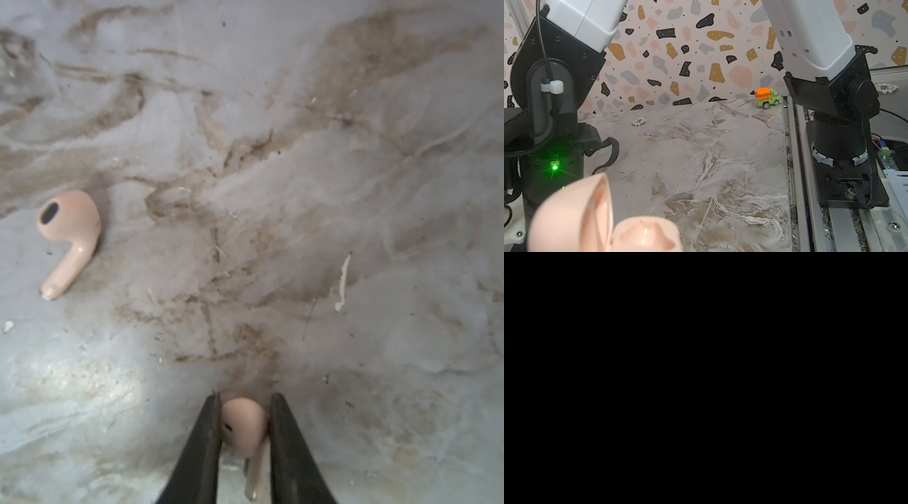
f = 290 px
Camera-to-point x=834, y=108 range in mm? ~392mm
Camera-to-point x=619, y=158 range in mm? ~577mm
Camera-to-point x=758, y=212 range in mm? ~409mm
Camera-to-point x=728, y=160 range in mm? ~519mm
